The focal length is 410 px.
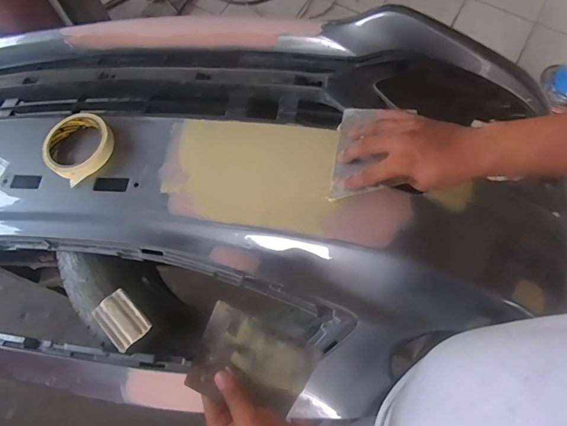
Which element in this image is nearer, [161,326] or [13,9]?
[161,326]

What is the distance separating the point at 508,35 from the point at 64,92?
198.6 cm

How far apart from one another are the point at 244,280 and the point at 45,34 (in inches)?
22.88

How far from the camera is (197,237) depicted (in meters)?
0.519

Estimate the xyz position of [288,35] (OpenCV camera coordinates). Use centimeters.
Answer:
(0.7, -27.8, 64.0)

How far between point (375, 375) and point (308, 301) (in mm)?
126

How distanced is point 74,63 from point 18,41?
0.116 m

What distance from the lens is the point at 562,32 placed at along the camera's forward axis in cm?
181.6

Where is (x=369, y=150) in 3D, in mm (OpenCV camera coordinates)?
(102, -73, 483)

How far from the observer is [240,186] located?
54.1 centimetres

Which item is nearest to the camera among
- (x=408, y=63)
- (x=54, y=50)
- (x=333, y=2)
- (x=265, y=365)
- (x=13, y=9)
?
(x=265, y=365)

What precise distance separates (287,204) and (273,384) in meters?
0.221

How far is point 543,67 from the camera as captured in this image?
75.37 inches

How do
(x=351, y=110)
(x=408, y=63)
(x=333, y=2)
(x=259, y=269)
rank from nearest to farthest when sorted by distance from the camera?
(x=259, y=269) < (x=351, y=110) < (x=408, y=63) < (x=333, y=2)

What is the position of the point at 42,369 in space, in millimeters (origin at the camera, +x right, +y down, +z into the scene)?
(-333, 215, 563)

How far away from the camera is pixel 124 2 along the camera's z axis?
1.888 meters

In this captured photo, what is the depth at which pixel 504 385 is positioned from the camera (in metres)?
0.283

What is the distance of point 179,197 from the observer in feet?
1.742

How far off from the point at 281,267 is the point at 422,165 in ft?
0.677

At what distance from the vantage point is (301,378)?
0.413 m

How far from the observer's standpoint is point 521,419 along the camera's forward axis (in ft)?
0.834

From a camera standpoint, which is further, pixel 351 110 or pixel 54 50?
pixel 54 50

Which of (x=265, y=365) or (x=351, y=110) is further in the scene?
(x=351, y=110)
